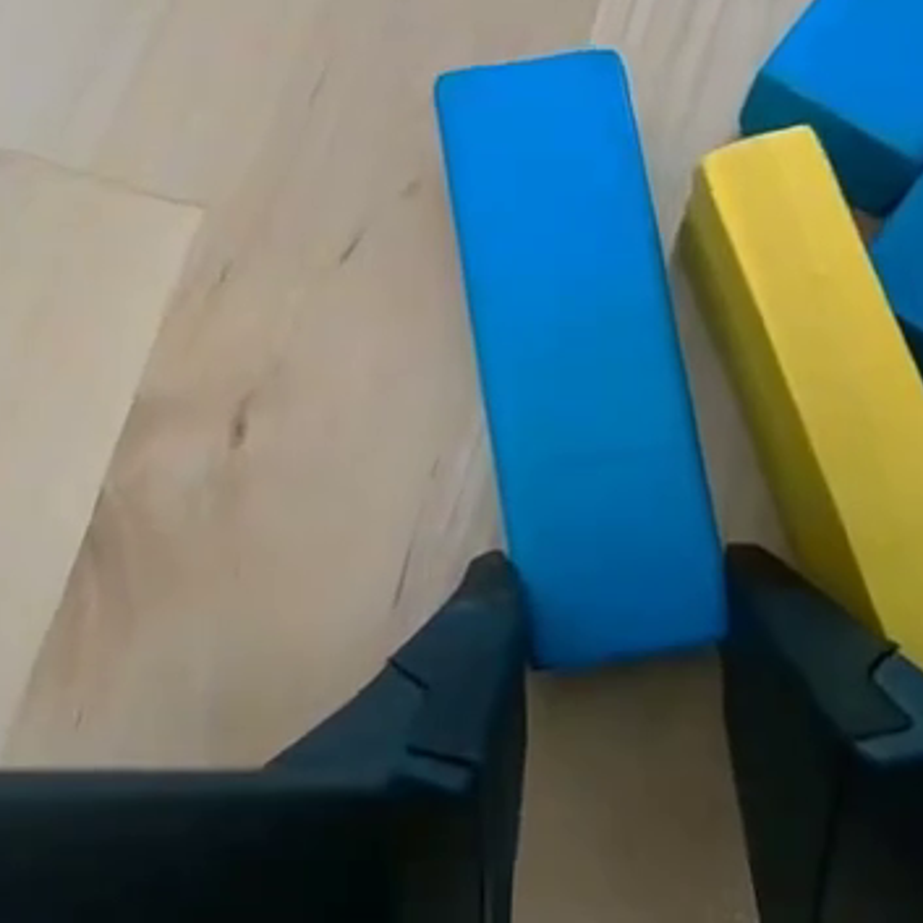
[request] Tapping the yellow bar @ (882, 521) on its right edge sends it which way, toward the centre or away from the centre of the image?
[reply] Toward the centre
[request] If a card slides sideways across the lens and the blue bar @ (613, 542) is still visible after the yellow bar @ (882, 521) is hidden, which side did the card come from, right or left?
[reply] Right
